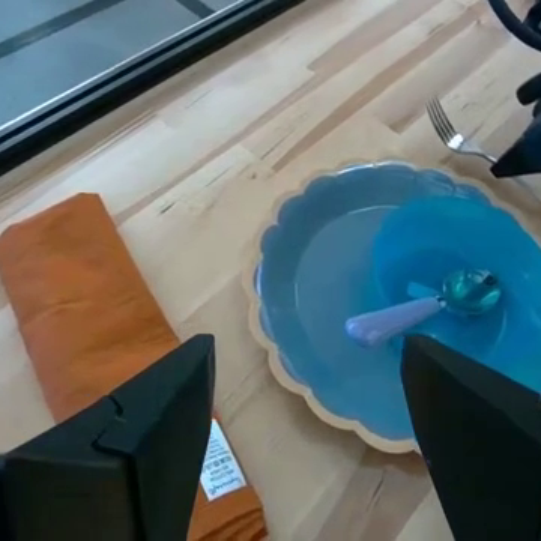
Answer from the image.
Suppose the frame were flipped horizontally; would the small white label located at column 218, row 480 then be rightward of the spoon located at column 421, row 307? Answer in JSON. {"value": "yes"}
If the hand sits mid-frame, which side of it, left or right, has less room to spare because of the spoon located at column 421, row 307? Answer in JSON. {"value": "right"}
